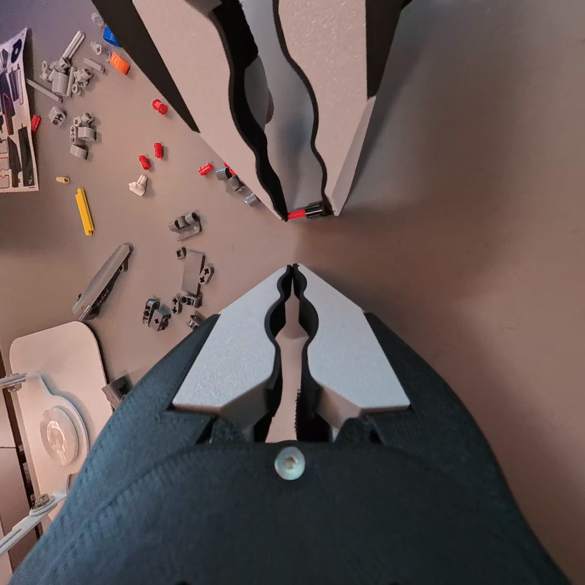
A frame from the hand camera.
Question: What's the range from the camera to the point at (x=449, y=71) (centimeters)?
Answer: 12.5

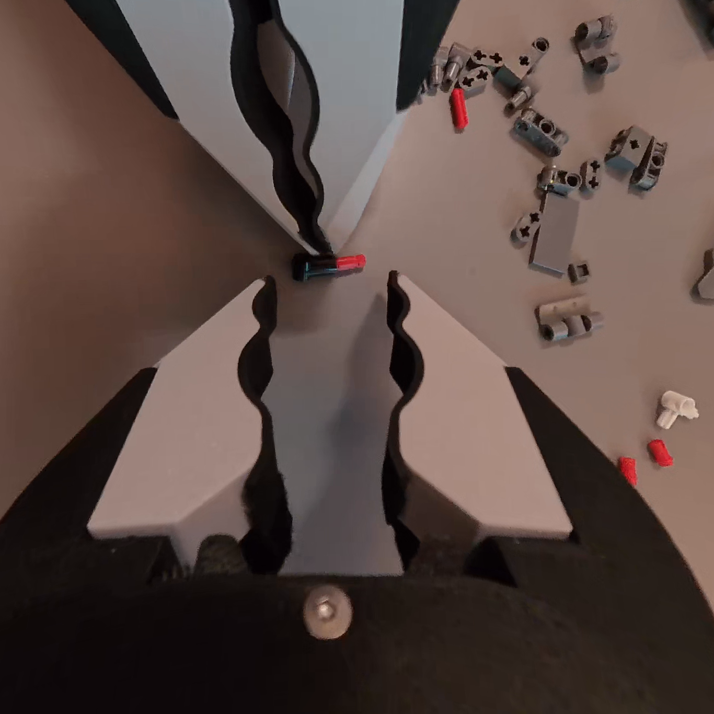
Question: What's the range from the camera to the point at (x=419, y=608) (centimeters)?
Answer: 5.4

